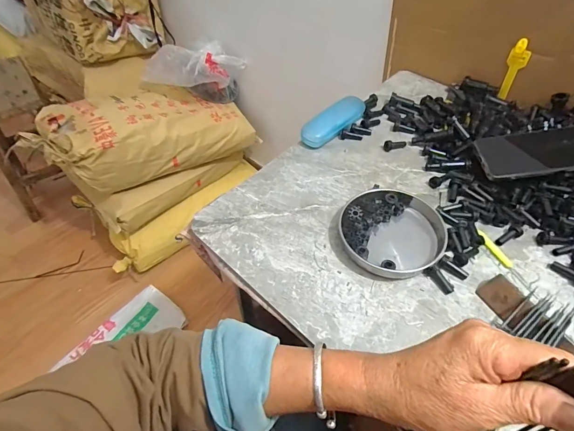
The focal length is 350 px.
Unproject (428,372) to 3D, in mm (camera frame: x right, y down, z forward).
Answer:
(87, 97, 221)

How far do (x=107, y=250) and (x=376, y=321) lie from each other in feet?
4.31

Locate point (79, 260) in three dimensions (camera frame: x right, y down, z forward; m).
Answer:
(-0.852, 0.187, 1.420)

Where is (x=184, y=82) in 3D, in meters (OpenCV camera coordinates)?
(-0.341, -0.439, 1.159)

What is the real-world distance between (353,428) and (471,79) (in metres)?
0.94

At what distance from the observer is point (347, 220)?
0.51m

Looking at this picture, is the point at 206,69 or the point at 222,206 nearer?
the point at 222,206

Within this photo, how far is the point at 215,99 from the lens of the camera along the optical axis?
4.383ft

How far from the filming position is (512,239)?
0.51 m

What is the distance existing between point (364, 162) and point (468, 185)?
0.16 meters

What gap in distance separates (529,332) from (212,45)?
3.664 ft

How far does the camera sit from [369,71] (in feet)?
3.04

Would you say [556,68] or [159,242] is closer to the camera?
[556,68]

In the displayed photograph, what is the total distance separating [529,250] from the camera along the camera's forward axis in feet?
1.64

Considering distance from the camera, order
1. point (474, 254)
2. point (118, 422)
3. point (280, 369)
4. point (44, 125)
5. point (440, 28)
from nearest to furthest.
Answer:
point (118, 422)
point (280, 369)
point (474, 254)
point (440, 28)
point (44, 125)

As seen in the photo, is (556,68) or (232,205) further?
(556,68)

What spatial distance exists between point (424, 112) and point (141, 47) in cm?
120.6

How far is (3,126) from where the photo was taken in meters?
1.28

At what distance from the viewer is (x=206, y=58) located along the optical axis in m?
1.13

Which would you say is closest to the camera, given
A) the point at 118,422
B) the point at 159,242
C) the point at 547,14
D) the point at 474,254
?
the point at 118,422

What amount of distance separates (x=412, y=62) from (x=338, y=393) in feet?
2.49

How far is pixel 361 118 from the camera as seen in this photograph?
67.2 centimetres

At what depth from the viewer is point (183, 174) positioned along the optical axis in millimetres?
1254
